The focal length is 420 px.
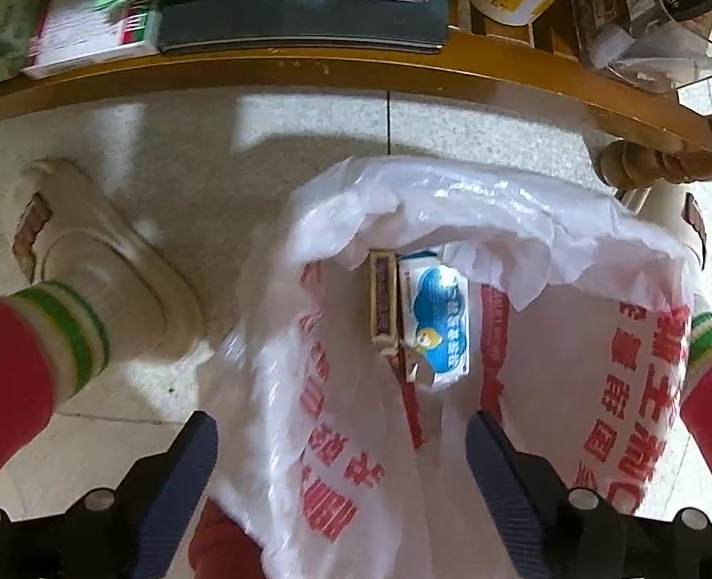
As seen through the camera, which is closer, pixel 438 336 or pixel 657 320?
pixel 657 320

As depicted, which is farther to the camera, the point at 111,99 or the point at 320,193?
the point at 111,99

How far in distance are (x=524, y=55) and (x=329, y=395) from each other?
0.824 ft

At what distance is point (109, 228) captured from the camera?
0.321 metres

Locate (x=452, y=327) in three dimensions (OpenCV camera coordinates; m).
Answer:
(0.086, 0.034, 0.364)

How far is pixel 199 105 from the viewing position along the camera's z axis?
34.5cm

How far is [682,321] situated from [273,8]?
264 mm

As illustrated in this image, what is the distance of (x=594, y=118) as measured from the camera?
0.227 meters

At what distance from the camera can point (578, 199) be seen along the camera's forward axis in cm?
14.7

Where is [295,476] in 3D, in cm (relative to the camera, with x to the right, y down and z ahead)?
(-2.8, 8.6, 17.7)

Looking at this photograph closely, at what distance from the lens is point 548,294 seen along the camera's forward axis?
292 mm

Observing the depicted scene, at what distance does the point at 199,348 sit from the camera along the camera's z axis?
1.234 ft

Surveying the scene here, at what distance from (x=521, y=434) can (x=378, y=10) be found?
320mm

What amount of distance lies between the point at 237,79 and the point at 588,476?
1.103 ft

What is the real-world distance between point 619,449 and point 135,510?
0.266 meters

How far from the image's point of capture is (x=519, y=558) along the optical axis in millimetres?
73

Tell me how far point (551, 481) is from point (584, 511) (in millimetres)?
13

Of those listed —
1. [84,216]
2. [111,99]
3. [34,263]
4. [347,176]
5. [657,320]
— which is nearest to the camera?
[347,176]

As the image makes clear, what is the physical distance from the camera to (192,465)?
0.095 metres

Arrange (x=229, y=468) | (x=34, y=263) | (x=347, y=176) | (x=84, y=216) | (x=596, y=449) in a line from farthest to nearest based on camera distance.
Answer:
(x=84, y=216)
(x=34, y=263)
(x=596, y=449)
(x=229, y=468)
(x=347, y=176)

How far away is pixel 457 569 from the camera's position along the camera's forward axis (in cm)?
19.8

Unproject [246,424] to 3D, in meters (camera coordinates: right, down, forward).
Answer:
(-0.045, 0.056, 0.163)
